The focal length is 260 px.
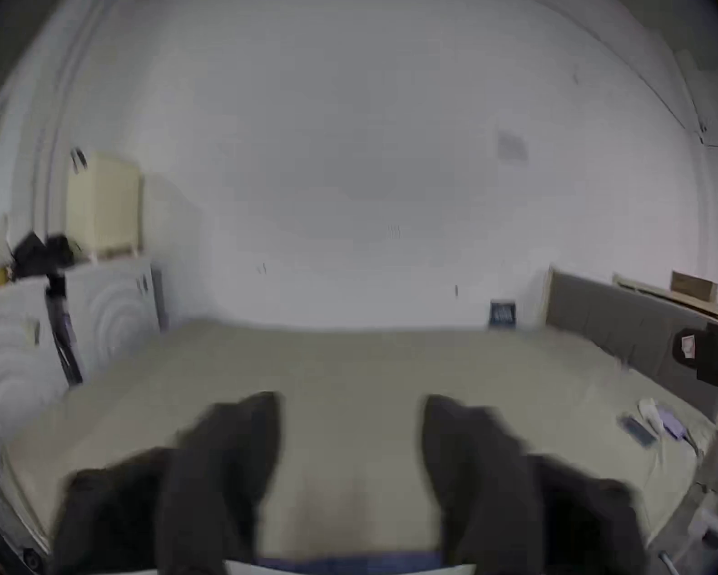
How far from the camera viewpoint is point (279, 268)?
3.897 feet

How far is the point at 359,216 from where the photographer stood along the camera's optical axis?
116.3 cm

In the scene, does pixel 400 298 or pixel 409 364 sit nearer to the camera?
pixel 409 364

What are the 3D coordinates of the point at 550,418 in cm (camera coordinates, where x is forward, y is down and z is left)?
(50.3, 34.6, -51.0)

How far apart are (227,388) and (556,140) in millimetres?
2059

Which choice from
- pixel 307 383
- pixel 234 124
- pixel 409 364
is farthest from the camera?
pixel 234 124

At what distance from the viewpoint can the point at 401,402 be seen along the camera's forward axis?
2.067 ft

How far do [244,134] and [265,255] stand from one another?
24.50 inches

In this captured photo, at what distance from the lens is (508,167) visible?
115.0cm

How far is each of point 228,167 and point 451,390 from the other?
1328 mm

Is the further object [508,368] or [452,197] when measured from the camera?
[452,197]

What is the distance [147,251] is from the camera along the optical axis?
3.675 feet

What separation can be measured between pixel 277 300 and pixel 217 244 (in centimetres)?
42.0

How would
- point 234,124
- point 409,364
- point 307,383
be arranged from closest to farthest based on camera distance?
point 307,383 → point 409,364 → point 234,124

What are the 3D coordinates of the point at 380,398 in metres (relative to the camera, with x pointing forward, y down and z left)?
(0.651, 0.298, -0.058)

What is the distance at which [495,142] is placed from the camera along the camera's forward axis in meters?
1.12

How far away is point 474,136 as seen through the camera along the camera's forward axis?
110.8 centimetres

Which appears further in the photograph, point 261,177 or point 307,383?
point 261,177

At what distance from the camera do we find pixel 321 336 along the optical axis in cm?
108.3

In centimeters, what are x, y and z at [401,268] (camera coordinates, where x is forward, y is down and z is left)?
(122.1, -8.9, -20.4)

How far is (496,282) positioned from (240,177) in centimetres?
141.6

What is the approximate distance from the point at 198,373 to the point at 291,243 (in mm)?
710

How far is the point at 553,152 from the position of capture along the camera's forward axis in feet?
3.73
